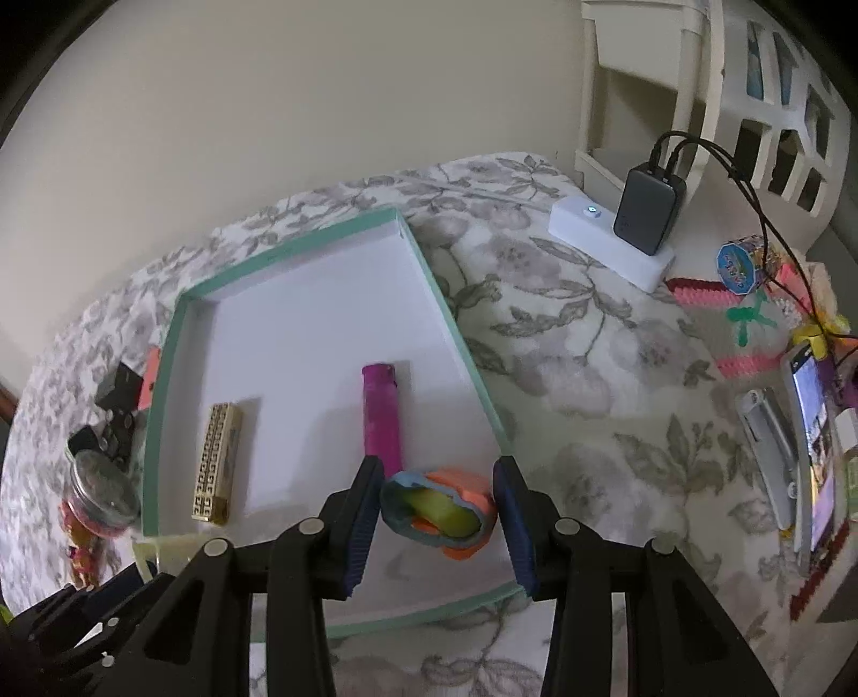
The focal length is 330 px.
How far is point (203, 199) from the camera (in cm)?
35.5
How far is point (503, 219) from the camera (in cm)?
29.5
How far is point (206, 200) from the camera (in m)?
0.358
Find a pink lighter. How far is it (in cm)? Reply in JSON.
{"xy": [379, 376], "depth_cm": 19.5}
